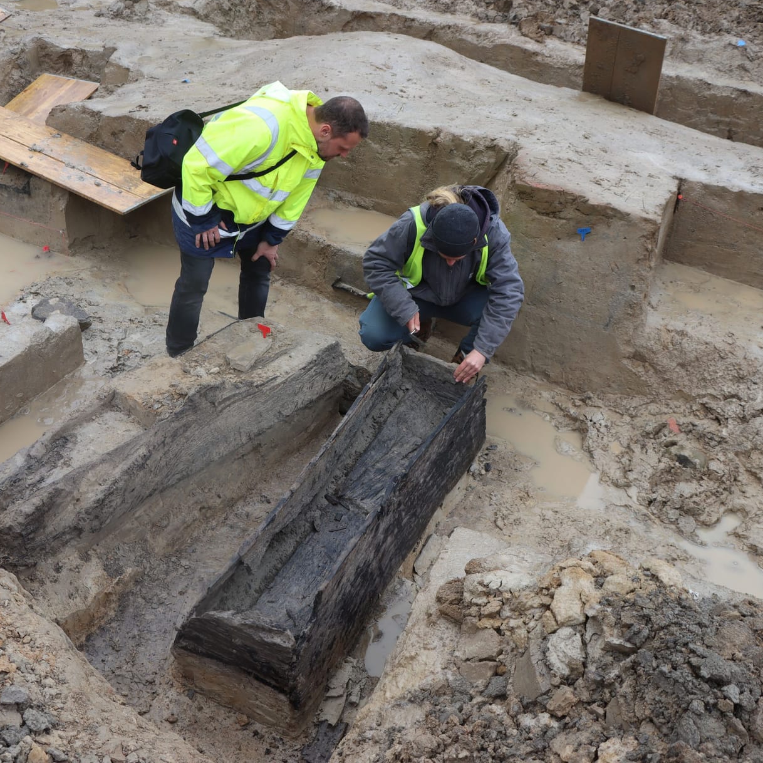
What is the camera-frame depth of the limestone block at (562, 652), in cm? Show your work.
Edges: (564, 626), (564, 679)
Physical span across the view ≈ 16.2 cm
Span in the image = 679 - 626 = 53 px
Focal length ≈ 790 px
Distance = focal length * physical span / span in the image = 790 * 16.2 / 53 = 241.5 cm
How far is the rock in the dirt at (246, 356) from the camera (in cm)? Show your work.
Edges: (260, 335), (231, 368)
Physical span across the view ≈ 23.8 cm
Span in the image = sqrt((260 - 231)^2 + (368 - 335)^2) = 44 px
Distance = focal length * physical span / span in the image = 790 * 23.8 / 44 = 427.3 cm
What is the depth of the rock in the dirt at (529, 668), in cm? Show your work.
Edges: (532, 636), (545, 693)
Physical span across the view ≈ 18.3 cm
Span in the image = sqrt((545 - 532)^2 + (693 - 636)^2) = 58 px
Distance = focal length * physical span / span in the image = 790 * 18.3 / 58 = 249.3 cm
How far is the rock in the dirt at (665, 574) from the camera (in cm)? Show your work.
Edges: (647, 558), (683, 587)
Physical span across the view ≈ 15.3 cm
Span in the image = sqrt((683 - 647)^2 + (587 - 558)^2) = 46 px
Distance = focal length * physical span / span in the image = 790 * 15.3 / 46 = 262.8 cm
